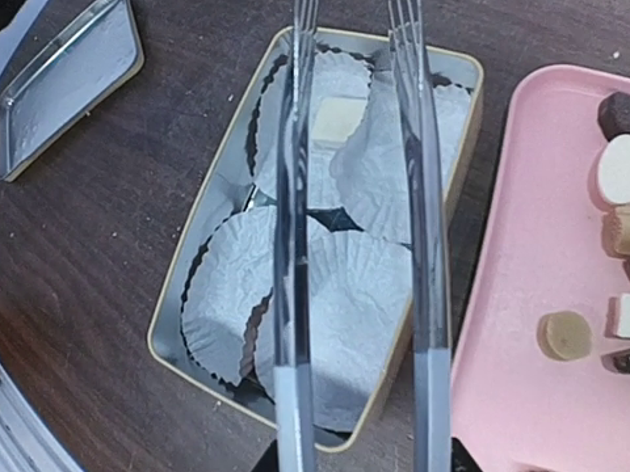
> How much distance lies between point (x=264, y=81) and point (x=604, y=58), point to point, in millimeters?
~201 millimeters.
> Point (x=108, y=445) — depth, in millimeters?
~266 millimeters.
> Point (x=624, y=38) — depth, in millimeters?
~208 millimeters.
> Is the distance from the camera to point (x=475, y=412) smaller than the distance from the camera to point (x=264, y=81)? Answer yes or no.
Yes.
